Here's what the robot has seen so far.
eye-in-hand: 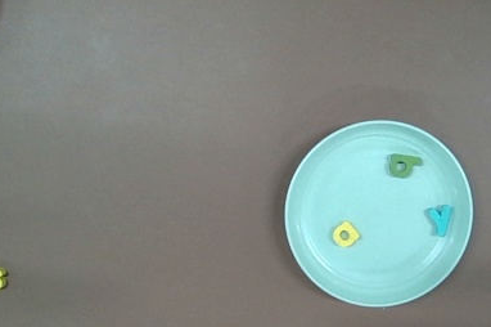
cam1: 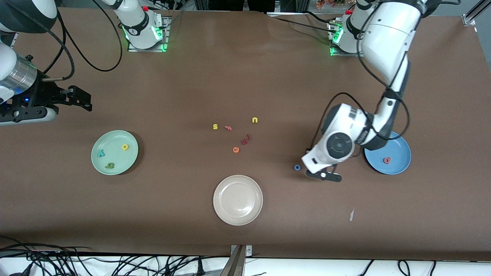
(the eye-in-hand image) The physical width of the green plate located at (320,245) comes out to 201 mm.
